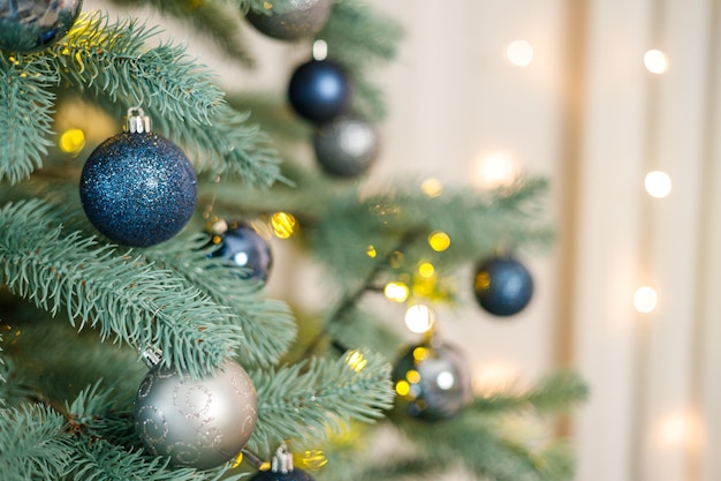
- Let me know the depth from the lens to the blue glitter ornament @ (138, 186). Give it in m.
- 0.59 m
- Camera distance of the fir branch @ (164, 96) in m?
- 0.59 m
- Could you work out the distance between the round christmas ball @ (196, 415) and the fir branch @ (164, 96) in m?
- 0.16 m
